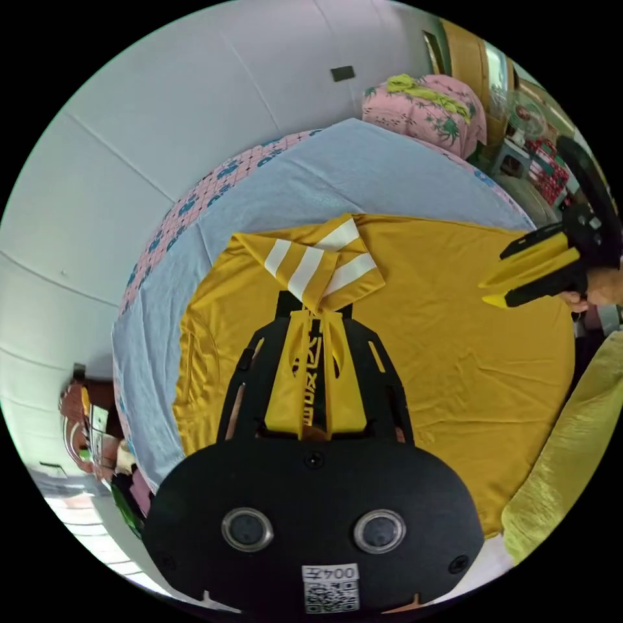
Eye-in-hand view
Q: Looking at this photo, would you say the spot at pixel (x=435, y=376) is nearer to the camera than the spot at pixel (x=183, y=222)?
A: Yes
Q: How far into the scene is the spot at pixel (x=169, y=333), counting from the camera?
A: 444 millimetres, roughly.
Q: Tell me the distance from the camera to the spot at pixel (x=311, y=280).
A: It's roughly 324 millimetres from the lens.
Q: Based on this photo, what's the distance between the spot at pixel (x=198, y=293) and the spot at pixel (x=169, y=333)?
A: I get 173 millimetres.
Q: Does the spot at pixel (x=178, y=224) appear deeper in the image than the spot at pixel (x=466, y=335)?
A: Yes
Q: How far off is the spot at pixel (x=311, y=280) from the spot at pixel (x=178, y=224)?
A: Straight line: 708 millimetres.
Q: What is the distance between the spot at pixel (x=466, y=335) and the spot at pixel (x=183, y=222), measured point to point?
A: Somewhere around 949 millimetres.
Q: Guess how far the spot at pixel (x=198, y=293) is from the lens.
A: Maybe 417 millimetres.
